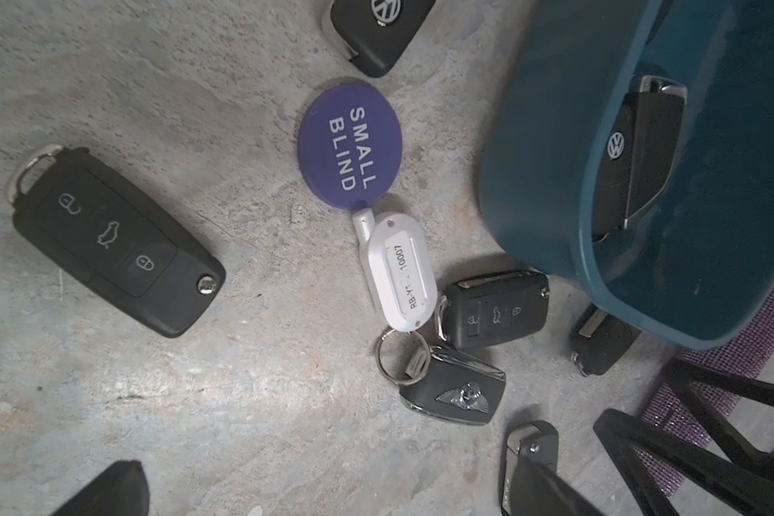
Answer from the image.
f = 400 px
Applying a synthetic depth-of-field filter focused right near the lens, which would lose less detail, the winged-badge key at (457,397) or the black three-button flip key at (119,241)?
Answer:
the black three-button flip key
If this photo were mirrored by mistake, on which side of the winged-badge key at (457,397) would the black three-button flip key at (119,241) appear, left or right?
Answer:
right
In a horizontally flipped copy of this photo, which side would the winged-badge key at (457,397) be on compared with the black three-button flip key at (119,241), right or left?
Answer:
left
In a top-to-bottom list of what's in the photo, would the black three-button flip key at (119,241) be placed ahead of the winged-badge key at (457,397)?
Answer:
yes
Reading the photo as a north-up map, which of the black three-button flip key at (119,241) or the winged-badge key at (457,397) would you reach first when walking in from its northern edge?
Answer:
the black three-button flip key
